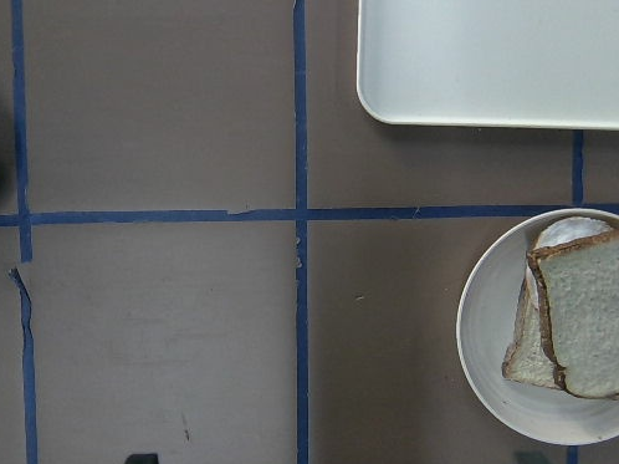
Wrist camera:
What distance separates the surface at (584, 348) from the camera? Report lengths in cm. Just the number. 47.6
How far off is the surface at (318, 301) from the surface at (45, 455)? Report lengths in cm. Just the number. 27.9
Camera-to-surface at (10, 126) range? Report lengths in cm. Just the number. 48.7
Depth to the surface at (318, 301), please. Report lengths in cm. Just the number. 50.1
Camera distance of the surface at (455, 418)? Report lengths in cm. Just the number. 50.9
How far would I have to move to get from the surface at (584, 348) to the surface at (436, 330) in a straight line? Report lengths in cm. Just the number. 11.8
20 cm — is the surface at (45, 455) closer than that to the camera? no
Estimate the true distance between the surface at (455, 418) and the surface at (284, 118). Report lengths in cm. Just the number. 30.4
